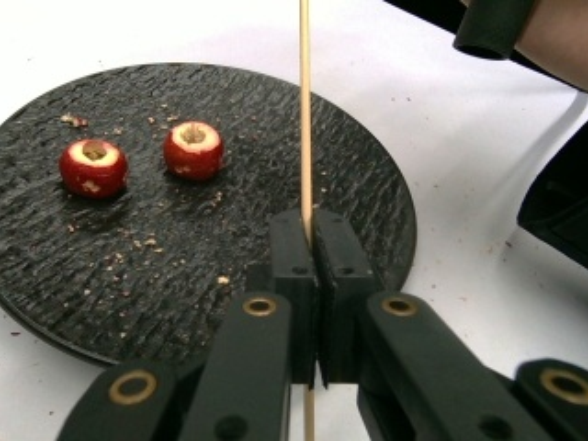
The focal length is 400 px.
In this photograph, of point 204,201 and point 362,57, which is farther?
point 362,57

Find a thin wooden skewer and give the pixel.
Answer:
(304, 101)

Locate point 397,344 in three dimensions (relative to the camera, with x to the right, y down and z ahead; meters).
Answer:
(0.016, 0.019, 0.063)

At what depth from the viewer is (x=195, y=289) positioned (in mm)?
161

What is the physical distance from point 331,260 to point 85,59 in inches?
11.11

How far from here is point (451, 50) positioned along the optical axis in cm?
43.0

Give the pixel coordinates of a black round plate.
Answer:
(41, 248)

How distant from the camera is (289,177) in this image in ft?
0.738

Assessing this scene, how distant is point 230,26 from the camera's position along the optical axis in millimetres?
365

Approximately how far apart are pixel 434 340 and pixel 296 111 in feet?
0.708

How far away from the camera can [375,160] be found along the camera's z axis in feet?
0.765

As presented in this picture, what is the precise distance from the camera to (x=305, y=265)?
0.270ft

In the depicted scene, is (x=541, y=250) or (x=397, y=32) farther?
(x=397, y=32)

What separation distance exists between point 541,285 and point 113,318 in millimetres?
215

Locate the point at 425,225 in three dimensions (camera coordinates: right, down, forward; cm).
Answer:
(7.5, 0.3, 23.6)

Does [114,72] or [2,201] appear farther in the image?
[114,72]

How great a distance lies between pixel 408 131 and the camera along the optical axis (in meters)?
0.304

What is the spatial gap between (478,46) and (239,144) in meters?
0.129

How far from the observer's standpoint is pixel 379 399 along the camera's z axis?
0.072 metres
